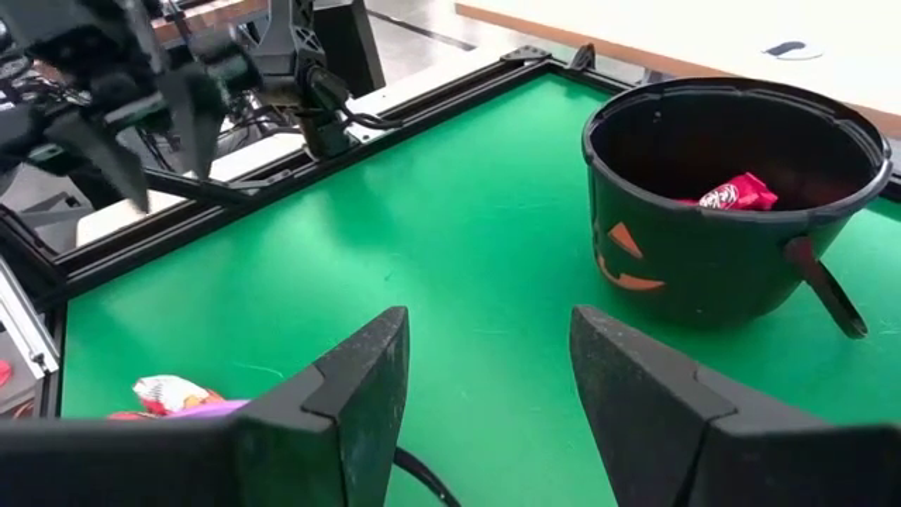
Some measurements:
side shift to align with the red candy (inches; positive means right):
9.0
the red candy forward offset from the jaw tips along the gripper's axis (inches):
10.5
